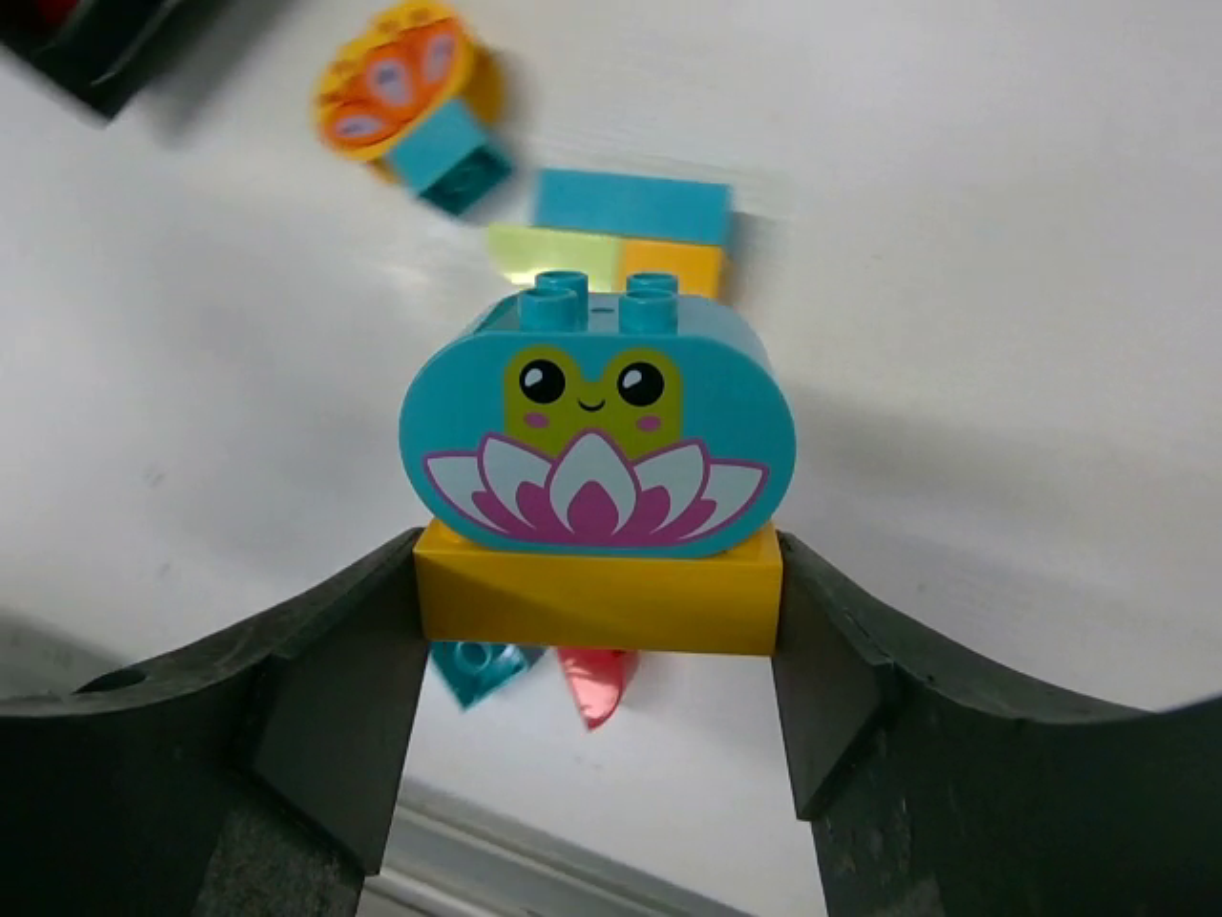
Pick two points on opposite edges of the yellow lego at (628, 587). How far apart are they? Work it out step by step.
True span ≈ 6.2 cm
Opposite edges: (418, 585), (779, 589)
Span in pixels = √((779 − 418)² + (589 − 585)²) = 361 px
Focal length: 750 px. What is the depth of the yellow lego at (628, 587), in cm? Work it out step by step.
Distance from the camera = focal length × true span / span in pixels = 750 × 6.2 / 361 = 12.9 cm
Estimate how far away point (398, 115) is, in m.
0.253
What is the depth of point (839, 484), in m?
0.260
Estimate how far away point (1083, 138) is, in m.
0.239
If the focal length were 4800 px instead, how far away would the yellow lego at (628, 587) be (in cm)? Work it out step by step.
Distance from the camera = focal length × true span / span in pixels = 4800 × 6.2 / 361 = 82.4 cm
